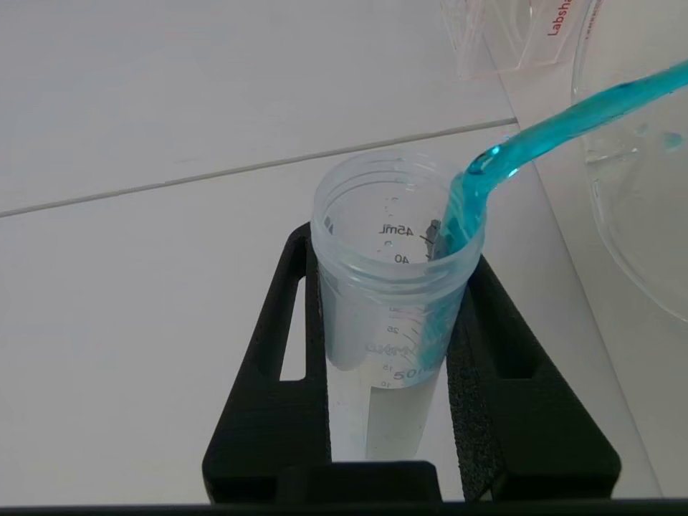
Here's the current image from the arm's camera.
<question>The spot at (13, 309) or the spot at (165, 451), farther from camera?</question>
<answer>spot at (13, 309)</answer>
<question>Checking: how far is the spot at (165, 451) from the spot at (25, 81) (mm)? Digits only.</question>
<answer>420</answer>
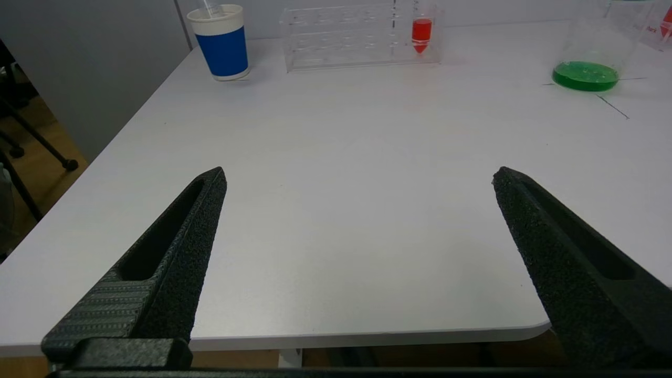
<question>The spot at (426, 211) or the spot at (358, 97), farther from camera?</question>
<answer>spot at (358, 97)</answer>
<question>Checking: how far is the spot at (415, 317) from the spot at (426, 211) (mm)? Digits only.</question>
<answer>98</answer>
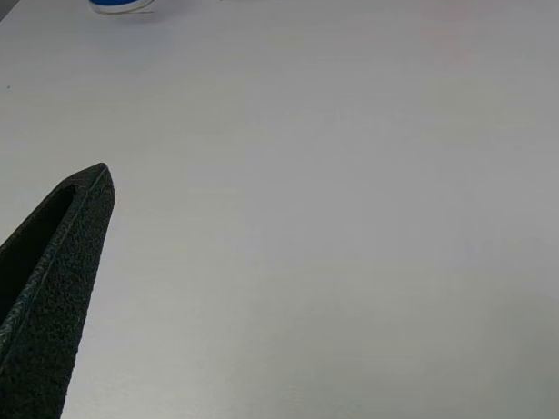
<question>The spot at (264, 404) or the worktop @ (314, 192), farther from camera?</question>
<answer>worktop @ (314, 192)</answer>
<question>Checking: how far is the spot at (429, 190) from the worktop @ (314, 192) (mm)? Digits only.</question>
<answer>62</answer>
